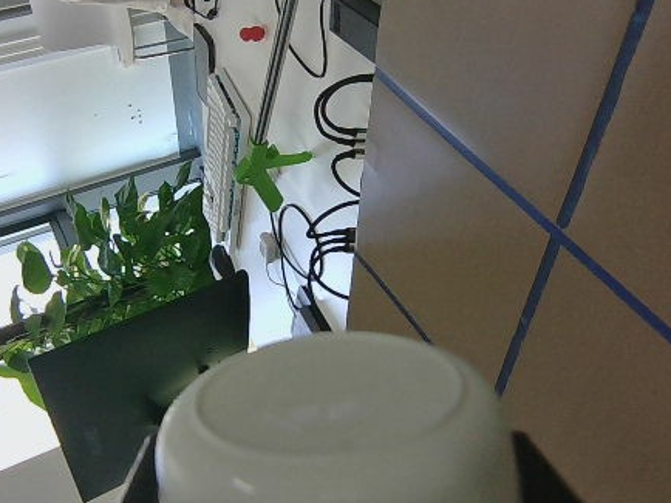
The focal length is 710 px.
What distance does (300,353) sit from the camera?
5.16 inches

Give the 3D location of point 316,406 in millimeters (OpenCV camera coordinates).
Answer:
(-3, 24, 114)

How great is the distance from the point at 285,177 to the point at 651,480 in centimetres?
72.1

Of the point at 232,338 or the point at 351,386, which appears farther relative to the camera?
the point at 232,338

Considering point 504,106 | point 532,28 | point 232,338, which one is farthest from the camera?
point 232,338

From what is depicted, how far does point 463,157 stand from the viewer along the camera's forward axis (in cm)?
58.5

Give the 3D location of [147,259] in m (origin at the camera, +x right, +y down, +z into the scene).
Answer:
(-0.784, 0.033, 2.950)

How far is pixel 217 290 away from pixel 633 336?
2.090 ft

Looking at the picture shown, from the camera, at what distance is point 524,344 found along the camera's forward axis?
605 mm

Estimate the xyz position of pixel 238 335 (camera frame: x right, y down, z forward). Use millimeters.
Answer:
(-150, 129, 1112)

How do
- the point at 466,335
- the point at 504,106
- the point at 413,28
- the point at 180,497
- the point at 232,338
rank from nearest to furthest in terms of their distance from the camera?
the point at 180,497, the point at 504,106, the point at 413,28, the point at 466,335, the point at 232,338

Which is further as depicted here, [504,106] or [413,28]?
[413,28]

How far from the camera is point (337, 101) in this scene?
0.838 meters

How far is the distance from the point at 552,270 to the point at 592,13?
0.633 feet

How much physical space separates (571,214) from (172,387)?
2.488ft

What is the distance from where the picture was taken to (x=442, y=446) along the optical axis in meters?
0.104

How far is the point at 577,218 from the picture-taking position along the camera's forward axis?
49.8 centimetres

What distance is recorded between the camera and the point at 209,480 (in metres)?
0.103

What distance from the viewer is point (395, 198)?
27.85 inches

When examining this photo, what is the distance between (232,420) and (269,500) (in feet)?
0.058

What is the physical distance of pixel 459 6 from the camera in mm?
521

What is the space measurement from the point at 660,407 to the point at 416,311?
0.292 meters

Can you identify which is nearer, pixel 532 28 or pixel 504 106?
pixel 532 28
